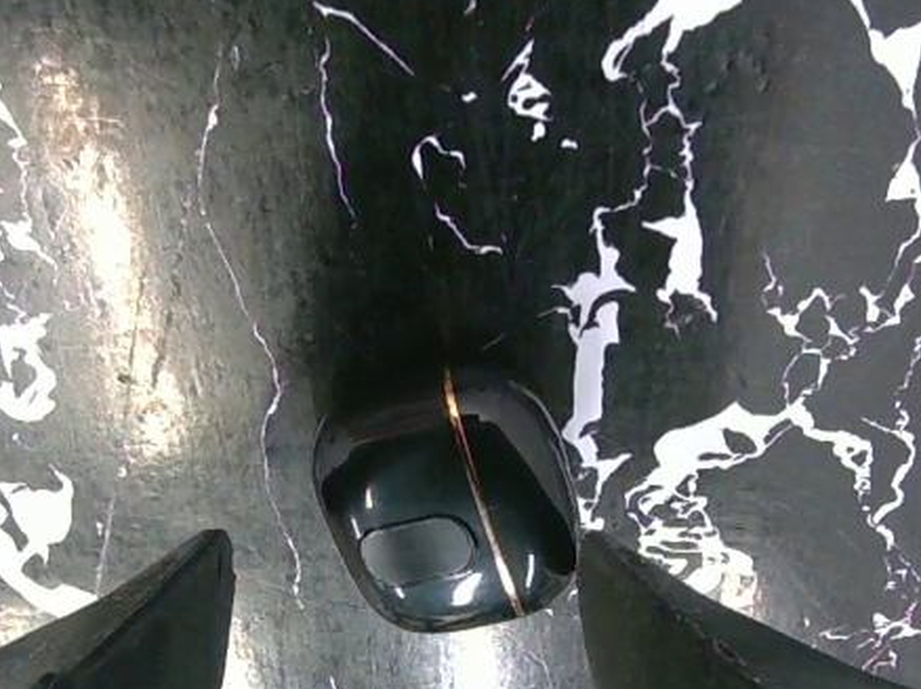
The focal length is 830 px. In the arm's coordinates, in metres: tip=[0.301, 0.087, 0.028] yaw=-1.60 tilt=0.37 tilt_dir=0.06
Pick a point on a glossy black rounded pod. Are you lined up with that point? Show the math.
Glossy black rounded pod: pixel (444, 488)
Where the gripper would land: (397, 546)
Offset right in the image ≈ 0.009 m
Offset up in the image ≈ 0.014 m
Image right, in the arm's axes = (cos(yaw), sin(yaw)) = (cos(-1.60), sin(-1.60)) = (-0.029, -1.000)
Image up, in the arm's axes = (-sin(yaw), cos(yaw)) = (1.000, -0.029)
Move = offset right * image right + offset up * image up = 0.009 * (-0.029, -1.000) + 0.014 * (1.000, -0.029) = (0.014, -0.009) m
New position = tip + move = (0.301, 0.087) + (0.014, -0.009) = (0.315, 0.078) m
Length of the move = sqrt(0.014^2 + (-0.009)^2) = 0.017 m
Lined up (within 0.02 m)? 0.017 < 0.02, so yes
